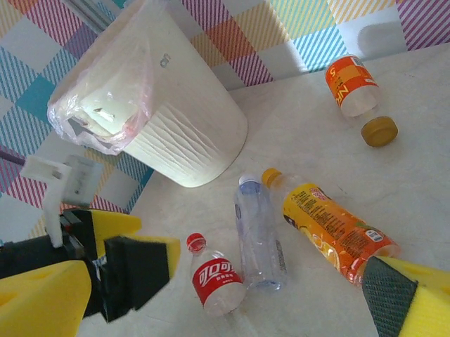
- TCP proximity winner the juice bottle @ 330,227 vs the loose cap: the juice bottle
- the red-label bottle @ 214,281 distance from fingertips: 11.2in
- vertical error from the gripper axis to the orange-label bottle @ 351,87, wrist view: up: 0.2in
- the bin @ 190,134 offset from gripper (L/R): left: 2.3in
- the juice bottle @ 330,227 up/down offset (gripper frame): down: 4.5in
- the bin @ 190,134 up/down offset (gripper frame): down: 3.4in
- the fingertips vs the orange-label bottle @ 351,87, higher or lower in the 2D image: lower
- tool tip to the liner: 14.6in
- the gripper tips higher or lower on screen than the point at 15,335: higher
